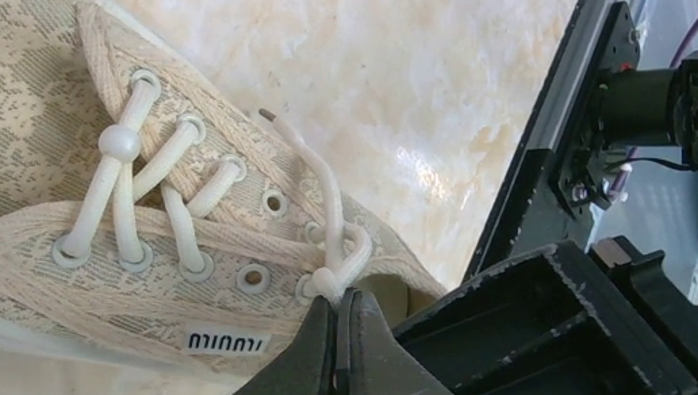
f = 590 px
What's the range from the camera to the point at (135, 68), in millimeters? A rough figure will do. Answer in JSON.

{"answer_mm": 152}

Depth of the point at (81, 384) from the viewer, in millimeters? A rough figure will do. Answer in JSON.

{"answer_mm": 196}

As seen in the photo, which lies farther from the camera: the point at (491, 75) or the point at (6, 77)? Answer in JSON.

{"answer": "point at (491, 75)"}

Give the depth of the point at (295, 10) relative to the camera. I need it in millimeters. A rough figure will do. Answer in JSON.

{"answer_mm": 257}

